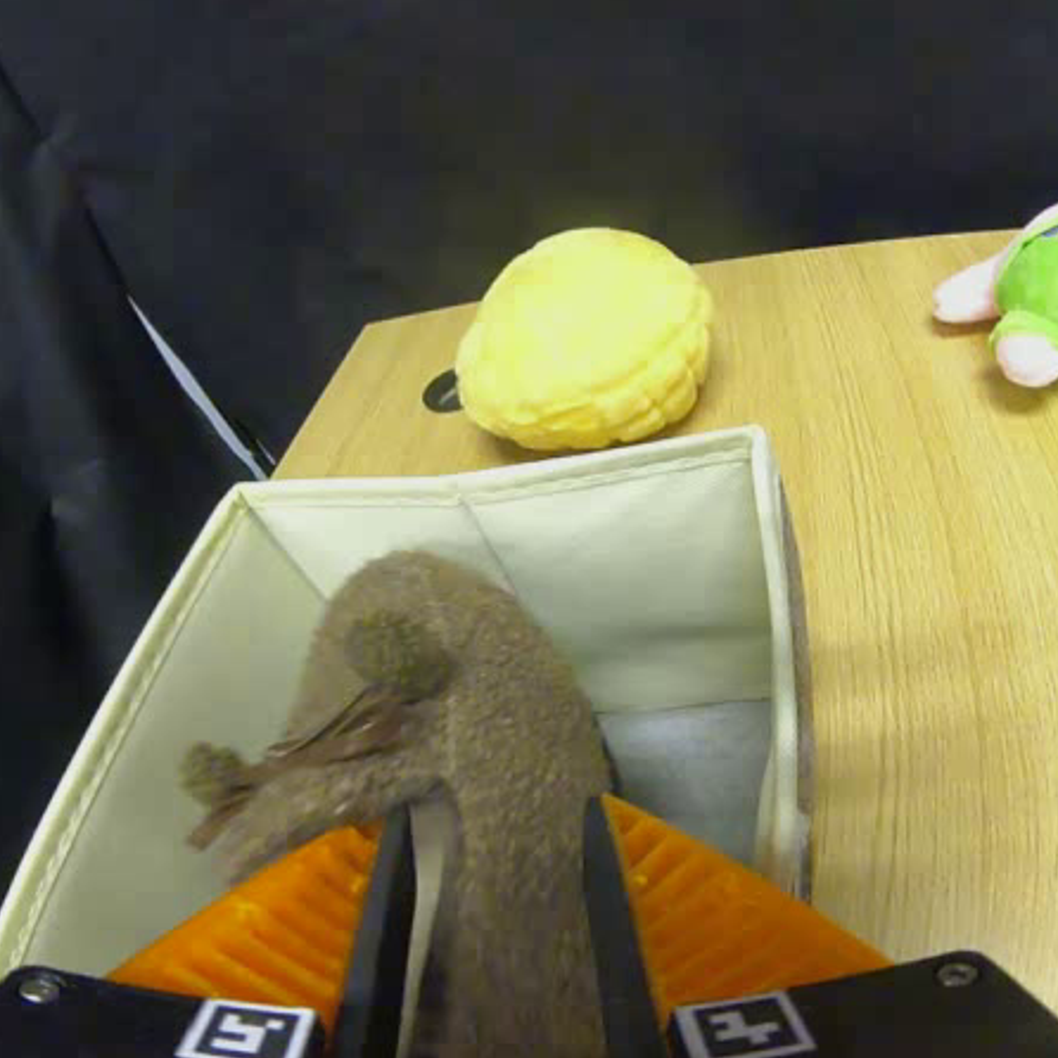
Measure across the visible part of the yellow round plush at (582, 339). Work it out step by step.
Actual size ~ 14.8 cm
Edges: (463, 339), (710, 339)
Size in pixels = 710 - 463 = 247 px
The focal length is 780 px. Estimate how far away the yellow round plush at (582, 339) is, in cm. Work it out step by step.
Distance = focal length * actual size / size in pixels = 780 * 14.8 / 247 = 46.7 cm
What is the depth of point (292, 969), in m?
0.081
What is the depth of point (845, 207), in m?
0.622
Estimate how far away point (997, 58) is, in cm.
45.5
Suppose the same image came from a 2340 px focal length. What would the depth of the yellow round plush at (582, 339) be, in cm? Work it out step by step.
Distance = focal length * actual size / size in pixels = 2340 * 14.8 / 247 = 140.2 cm
